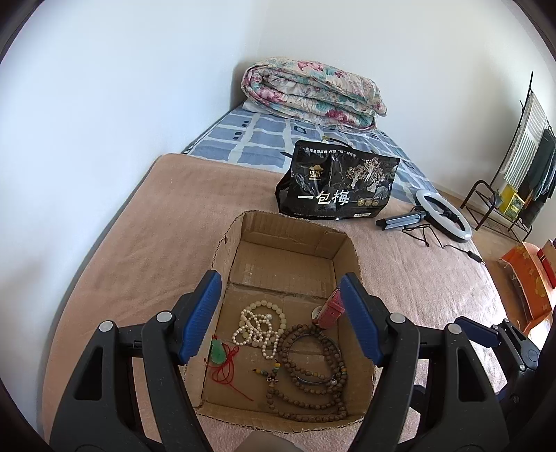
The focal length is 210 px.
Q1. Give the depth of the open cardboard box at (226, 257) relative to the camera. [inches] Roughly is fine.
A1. Roughly 10 inches.

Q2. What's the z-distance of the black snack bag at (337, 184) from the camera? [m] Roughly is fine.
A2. Roughly 0.38 meters.

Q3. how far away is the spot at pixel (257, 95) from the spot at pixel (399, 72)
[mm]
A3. Roughly 1124 millimeters.

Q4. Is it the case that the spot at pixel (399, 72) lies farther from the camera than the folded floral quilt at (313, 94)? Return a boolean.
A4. True

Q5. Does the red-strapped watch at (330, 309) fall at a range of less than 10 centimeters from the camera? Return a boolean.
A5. False

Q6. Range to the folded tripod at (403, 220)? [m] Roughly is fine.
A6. Roughly 0.45 meters.

